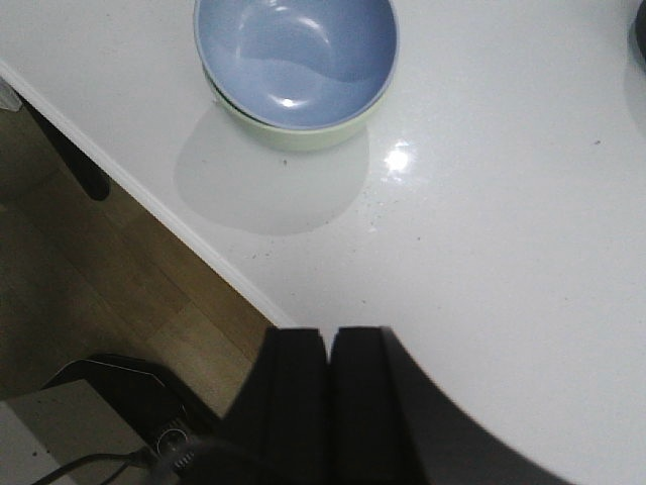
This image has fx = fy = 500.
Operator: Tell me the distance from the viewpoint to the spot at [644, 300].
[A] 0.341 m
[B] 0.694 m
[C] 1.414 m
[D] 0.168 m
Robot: A
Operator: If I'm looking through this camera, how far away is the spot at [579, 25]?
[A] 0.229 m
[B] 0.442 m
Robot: B
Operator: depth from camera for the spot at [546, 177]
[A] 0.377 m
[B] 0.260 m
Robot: A
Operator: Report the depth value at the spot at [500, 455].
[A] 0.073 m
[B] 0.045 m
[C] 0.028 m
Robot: A
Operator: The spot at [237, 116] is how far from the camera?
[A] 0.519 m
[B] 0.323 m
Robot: B
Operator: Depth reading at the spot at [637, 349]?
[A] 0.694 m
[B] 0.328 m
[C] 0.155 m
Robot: B
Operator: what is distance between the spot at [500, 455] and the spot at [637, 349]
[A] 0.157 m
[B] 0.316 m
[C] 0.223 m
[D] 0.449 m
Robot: B
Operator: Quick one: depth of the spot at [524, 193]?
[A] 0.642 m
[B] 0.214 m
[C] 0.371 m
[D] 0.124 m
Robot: C
